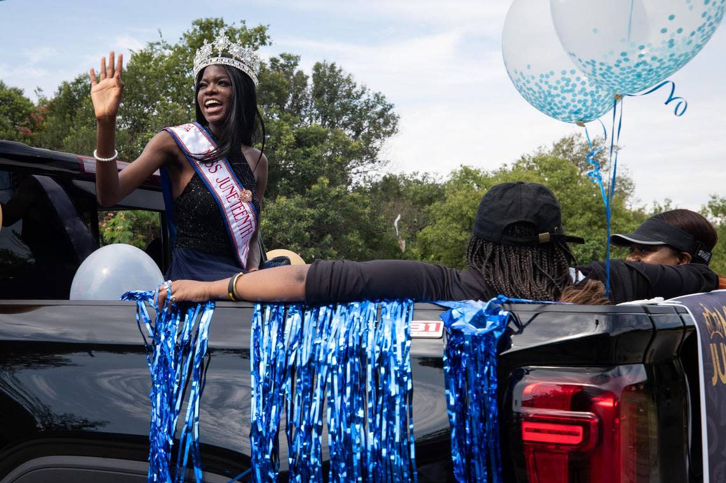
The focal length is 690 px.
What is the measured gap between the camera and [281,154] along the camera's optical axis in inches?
953

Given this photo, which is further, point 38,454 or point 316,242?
point 316,242

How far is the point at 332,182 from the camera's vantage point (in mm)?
25641

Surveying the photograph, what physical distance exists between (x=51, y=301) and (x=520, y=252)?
1321mm

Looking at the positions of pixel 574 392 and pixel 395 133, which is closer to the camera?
pixel 574 392

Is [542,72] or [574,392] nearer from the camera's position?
[574,392]

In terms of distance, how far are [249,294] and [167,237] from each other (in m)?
2.03

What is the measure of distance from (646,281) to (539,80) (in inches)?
41.3

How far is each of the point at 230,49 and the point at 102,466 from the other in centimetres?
181

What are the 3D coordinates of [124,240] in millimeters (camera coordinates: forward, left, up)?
(4020, 1379, 4)

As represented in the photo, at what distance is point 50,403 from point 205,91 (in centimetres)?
147

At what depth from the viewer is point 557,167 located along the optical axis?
2833cm

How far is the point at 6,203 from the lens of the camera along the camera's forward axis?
2.71 m

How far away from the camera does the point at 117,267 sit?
2.45 m

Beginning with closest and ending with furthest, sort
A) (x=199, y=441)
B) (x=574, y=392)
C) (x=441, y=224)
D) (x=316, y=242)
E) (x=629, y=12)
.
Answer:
1. (x=574, y=392)
2. (x=199, y=441)
3. (x=629, y=12)
4. (x=316, y=242)
5. (x=441, y=224)

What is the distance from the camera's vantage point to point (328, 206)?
24.3 meters

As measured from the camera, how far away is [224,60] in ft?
9.42

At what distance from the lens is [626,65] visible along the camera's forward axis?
98.9 inches

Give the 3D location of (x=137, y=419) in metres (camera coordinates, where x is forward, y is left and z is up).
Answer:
(1.76, 0.57, -0.45)

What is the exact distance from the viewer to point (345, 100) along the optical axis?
33.5 meters

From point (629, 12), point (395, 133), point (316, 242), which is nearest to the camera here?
point (629, 12)

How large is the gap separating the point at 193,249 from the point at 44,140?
3261 centimetres

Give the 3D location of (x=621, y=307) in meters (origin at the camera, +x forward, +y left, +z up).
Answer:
(1.46, -0.54, -0.14)
